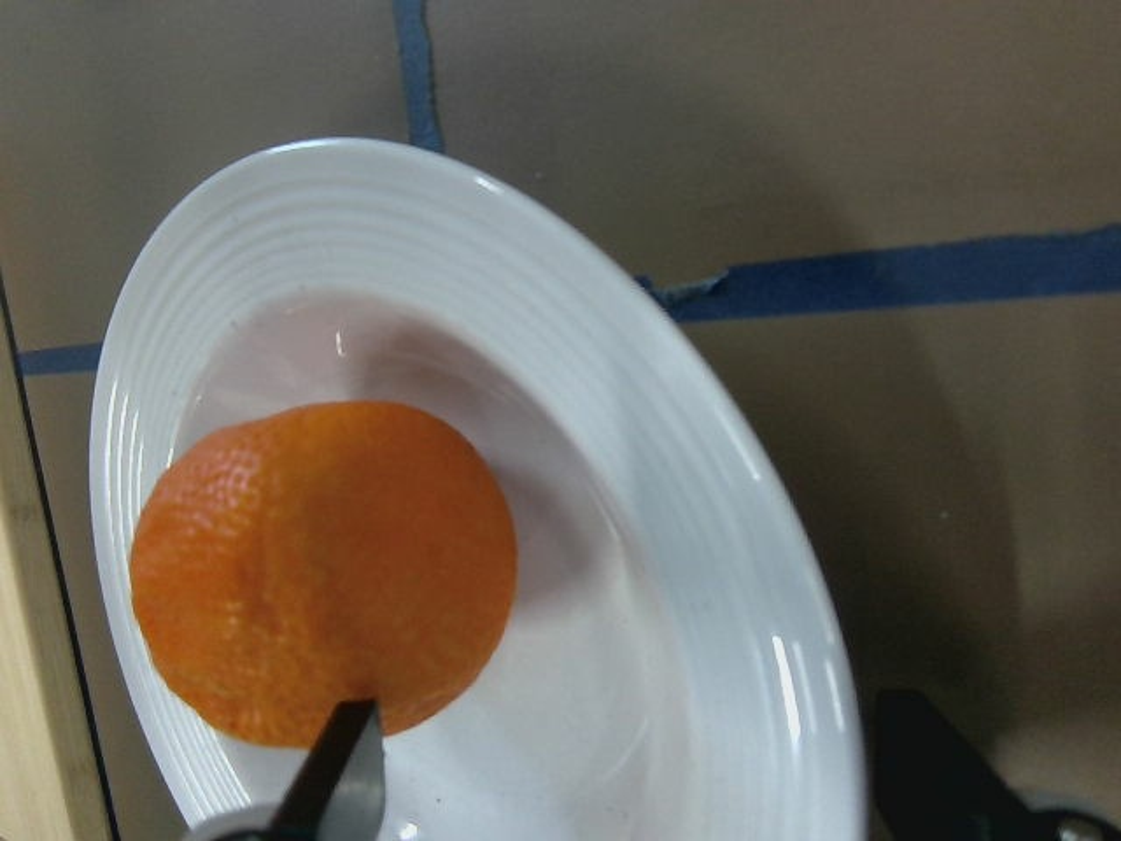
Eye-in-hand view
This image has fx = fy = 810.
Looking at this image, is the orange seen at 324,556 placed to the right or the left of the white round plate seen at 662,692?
Left
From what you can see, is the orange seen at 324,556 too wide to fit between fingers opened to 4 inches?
No
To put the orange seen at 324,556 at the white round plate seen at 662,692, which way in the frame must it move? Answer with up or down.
Down
